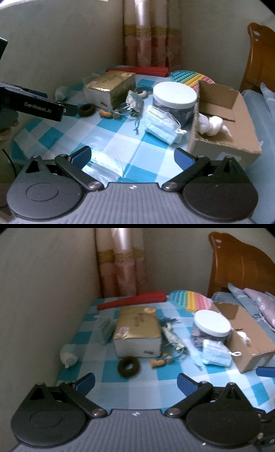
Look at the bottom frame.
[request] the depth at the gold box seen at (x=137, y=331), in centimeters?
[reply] It's 25 centimeters away.
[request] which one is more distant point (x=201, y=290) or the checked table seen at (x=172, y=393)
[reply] It's point (x=201, y=290).
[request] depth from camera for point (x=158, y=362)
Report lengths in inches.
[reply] 10 inches from the camera.
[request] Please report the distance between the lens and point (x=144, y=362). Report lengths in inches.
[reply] 11 inches from the camera.
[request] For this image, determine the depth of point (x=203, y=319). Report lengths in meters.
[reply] Point (x=203, y=319) sits about 0.26 meters away.
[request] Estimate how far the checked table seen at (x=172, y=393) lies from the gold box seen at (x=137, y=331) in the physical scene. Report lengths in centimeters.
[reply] Close to 13 centimeters.
